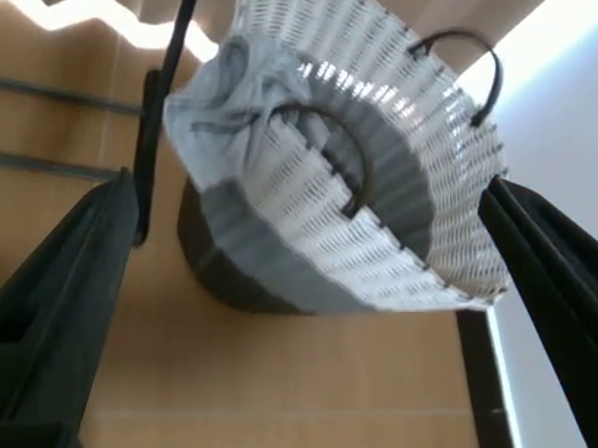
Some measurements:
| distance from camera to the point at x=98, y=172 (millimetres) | 786 |
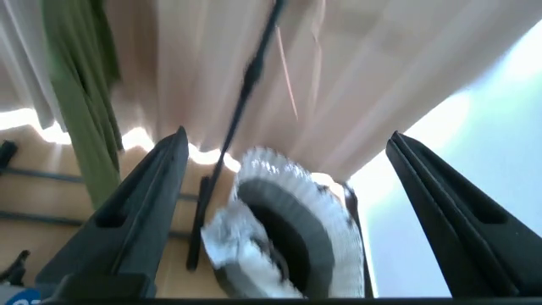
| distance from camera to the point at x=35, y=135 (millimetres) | 956 |
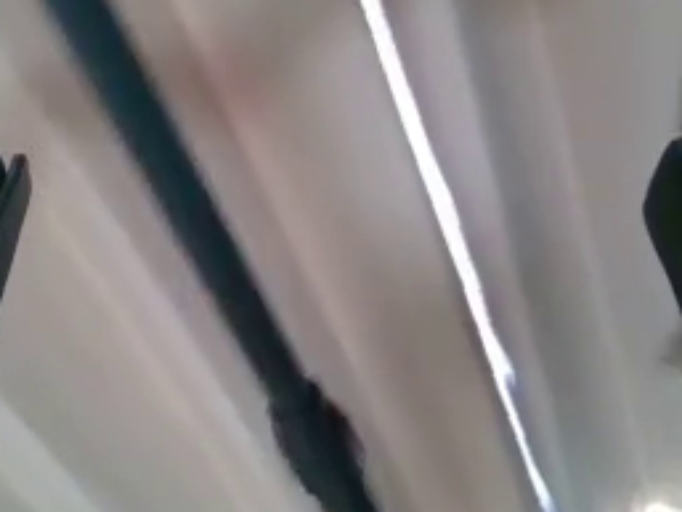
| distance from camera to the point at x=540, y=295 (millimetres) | 692 |
